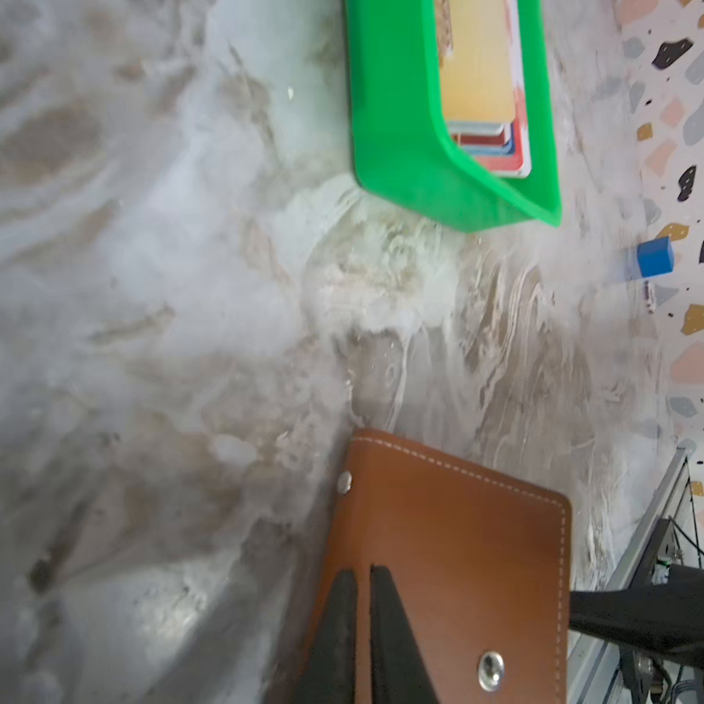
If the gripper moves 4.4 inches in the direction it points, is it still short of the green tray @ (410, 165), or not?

no

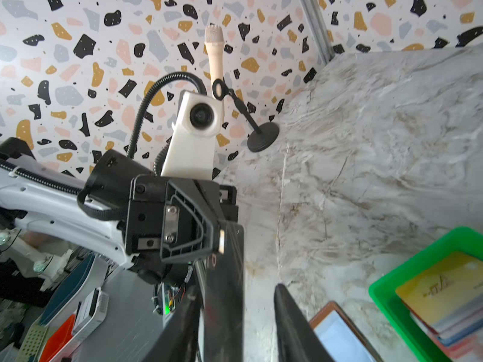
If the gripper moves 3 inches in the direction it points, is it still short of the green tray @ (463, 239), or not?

yes

